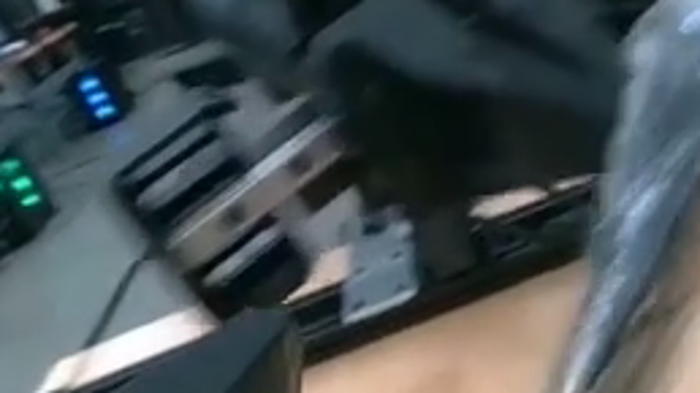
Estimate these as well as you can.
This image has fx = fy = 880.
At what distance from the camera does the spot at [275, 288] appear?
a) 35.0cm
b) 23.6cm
b
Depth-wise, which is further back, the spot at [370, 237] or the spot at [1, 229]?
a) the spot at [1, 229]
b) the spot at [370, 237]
a
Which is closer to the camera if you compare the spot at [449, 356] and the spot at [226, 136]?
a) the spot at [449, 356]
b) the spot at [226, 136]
b
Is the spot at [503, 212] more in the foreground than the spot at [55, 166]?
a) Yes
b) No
a
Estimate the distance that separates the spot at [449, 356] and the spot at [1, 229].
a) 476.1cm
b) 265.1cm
a
